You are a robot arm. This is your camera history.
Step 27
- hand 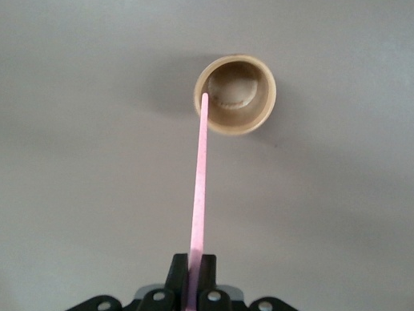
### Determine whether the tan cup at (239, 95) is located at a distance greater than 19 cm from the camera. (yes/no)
Yes.

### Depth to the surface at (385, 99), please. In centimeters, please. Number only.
42.6

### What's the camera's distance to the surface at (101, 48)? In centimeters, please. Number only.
42.7

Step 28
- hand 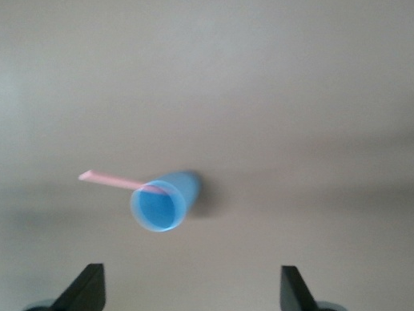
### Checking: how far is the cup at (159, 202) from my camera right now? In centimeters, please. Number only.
52.3

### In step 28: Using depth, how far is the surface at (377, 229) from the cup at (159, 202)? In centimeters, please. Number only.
35.1

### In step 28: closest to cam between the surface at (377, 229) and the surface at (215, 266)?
surface at (377, 229)

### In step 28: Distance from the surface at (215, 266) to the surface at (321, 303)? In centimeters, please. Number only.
20.0

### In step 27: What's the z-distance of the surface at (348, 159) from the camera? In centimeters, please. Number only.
45.6

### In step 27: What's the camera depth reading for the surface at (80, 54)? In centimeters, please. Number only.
43.1

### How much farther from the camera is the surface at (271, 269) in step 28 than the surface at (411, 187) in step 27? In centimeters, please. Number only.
8.2

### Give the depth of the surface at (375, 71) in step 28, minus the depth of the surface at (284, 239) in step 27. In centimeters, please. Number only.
-8.4

